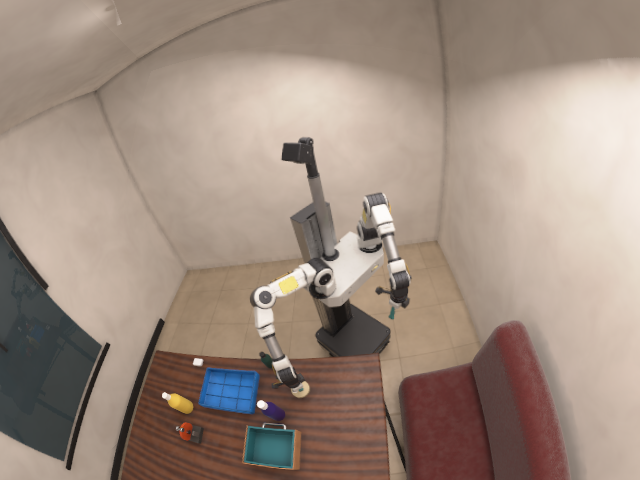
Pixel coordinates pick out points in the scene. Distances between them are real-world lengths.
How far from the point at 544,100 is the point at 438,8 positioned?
1.271 metres

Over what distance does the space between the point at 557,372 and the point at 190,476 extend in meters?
1.835

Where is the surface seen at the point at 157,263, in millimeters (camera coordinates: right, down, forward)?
(-1902, 275, 2492)

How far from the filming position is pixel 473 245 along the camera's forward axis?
173.4cm

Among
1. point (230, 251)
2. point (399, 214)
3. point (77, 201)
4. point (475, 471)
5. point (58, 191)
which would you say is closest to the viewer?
point (475, 471)

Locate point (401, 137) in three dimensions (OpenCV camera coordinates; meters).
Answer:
(0.695, -0.874, 1.933)

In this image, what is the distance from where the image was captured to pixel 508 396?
0.776 metres

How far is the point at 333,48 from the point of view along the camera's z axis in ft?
4.873

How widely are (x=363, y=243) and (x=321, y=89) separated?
1.282 m

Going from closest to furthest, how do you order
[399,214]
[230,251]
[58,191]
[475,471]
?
1. [475,471]
2. [58,191]
3. [399,214]
4. [230,251]

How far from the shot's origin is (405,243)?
2.686 meters

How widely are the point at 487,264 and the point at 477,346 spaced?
697mm

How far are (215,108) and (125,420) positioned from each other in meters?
2.990

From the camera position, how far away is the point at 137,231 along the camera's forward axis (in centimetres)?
221.8

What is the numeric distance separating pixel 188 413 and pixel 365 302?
171.2 cm

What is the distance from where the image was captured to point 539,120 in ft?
2.429

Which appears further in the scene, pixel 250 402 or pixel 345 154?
pixel 345 154

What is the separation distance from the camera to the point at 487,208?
56.73 inches

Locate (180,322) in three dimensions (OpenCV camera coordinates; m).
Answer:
(-1.552, 0.918, 2.380)

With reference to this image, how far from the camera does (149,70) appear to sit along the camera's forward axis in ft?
4.840

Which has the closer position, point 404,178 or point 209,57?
point 209,57

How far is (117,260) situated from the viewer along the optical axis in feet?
6.201

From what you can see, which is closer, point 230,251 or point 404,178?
point 404,178
